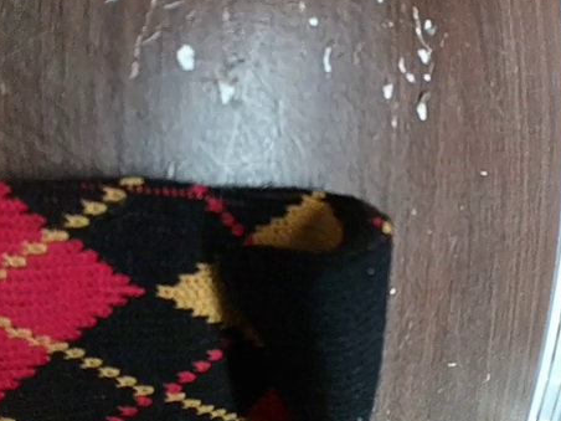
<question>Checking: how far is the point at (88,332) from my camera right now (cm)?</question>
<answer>5.9 cm</answer>
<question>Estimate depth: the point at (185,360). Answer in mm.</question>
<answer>68 mm</answer>
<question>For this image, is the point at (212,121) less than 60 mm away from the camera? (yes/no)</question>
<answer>No</answer>
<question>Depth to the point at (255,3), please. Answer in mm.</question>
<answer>73 mm</answer>
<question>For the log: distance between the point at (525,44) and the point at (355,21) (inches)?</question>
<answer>3.4 in</answer>
